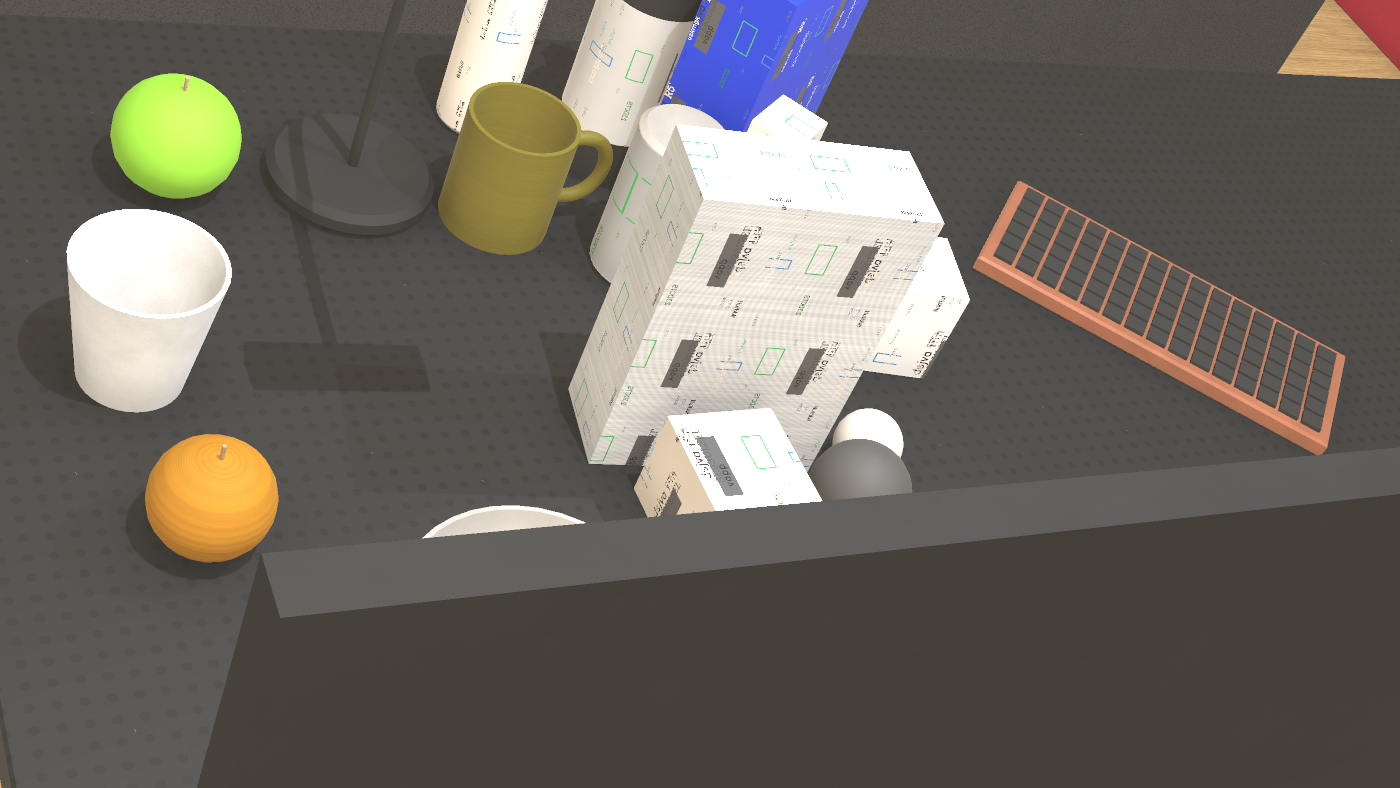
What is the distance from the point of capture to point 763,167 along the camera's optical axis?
3.473ft

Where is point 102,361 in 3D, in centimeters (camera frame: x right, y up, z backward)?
(-33.2, 1.8, -103.7)

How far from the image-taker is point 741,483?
1.096m

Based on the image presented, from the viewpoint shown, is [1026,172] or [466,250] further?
[1026,172]

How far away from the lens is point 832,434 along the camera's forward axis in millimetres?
1260

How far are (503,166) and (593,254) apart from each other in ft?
0.338

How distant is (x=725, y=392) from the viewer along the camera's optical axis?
3.754 ft

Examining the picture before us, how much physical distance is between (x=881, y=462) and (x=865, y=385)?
0.162 metres

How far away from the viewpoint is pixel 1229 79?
5.984 ft

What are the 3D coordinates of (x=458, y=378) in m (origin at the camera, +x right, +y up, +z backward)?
(-0.152, 0.010, -1.178)

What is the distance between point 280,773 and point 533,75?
39.27 inches

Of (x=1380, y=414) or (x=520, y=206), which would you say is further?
(x=1380, y=414)

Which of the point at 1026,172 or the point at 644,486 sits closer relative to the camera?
the point at 644,486

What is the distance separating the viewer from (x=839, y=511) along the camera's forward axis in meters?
0.540

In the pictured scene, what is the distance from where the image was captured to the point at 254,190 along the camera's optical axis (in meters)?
1.238

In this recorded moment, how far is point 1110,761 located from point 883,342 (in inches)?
23.75

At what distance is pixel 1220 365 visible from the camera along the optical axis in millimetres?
1441
